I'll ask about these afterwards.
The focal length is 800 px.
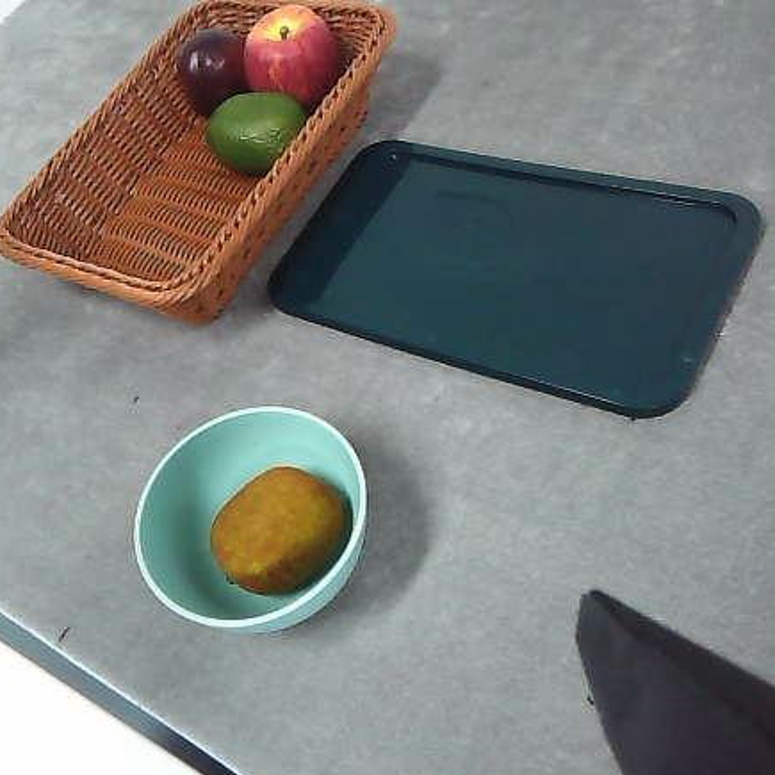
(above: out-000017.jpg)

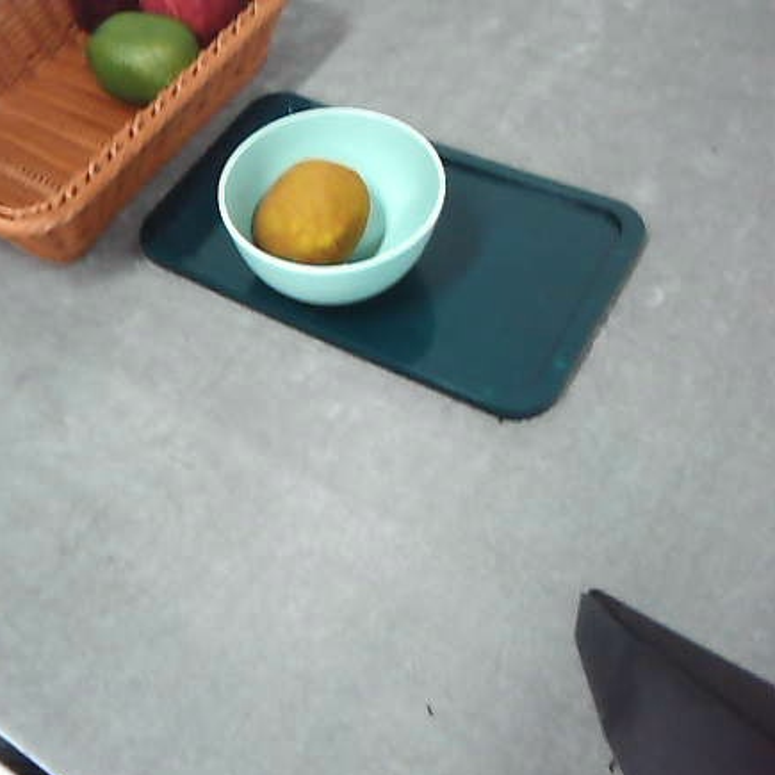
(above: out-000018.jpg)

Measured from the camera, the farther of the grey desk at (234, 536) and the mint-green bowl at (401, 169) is the mint-green bowl.
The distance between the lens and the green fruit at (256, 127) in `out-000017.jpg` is 55.5 centimetres.
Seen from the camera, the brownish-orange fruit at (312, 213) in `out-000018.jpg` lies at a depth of 43.2 centimetres.
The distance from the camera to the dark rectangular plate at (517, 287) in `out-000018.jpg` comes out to 45.0 centimetres.
